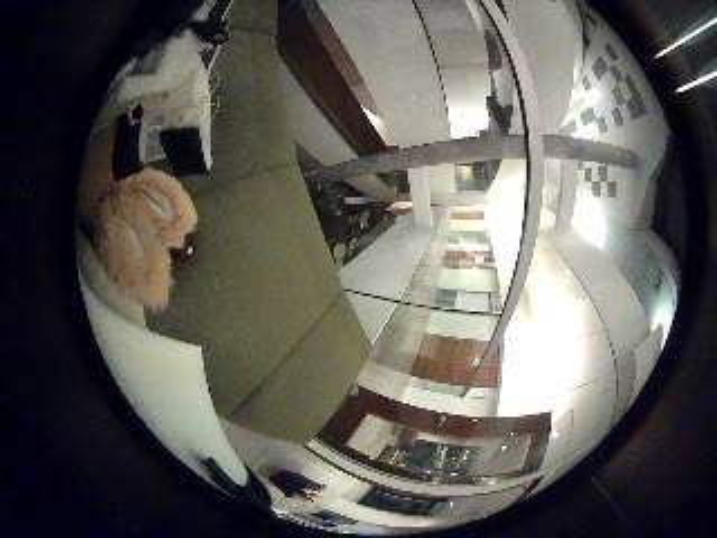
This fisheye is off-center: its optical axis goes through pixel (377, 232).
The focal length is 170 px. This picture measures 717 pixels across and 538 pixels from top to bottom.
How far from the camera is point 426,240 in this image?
429.7cm

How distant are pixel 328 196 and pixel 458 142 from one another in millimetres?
4964

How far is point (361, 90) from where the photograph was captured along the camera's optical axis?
4.38 m

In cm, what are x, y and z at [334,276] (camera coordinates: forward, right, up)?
(70.9, -19.6, -21.2)

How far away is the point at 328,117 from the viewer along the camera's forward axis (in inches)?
157.99

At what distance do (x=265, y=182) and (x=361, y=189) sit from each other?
6.78m

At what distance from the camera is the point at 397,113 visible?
3628 millimetres

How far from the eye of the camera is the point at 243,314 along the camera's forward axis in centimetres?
35.0

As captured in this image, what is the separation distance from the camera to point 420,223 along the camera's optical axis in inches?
219.88

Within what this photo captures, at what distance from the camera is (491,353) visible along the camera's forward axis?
21.16 inches

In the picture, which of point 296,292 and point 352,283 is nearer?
point 296,292

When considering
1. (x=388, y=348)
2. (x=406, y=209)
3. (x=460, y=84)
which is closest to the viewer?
(x=388, y=348)

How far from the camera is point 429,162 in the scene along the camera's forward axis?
168.74 inches

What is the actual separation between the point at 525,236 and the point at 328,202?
679.8 cm

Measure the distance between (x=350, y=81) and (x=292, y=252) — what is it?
596.6 cm

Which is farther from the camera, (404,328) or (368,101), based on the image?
(368,101)

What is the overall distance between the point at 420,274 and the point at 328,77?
5749 millimetres

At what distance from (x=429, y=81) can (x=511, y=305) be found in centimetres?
413.0

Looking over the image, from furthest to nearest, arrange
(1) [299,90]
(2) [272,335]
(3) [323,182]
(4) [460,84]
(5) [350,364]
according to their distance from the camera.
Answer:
(3) [323,182]
(4) [460,84]
(1) [299,90]
(5) [350,364]
(2) [272,335]

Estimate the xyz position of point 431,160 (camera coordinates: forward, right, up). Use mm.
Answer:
(4210, 1363, 1798)

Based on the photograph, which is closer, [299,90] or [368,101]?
[299,90]

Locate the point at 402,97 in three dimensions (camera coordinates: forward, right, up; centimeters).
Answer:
(322.6, 50.5, 296.4)

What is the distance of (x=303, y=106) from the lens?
3.55 meters
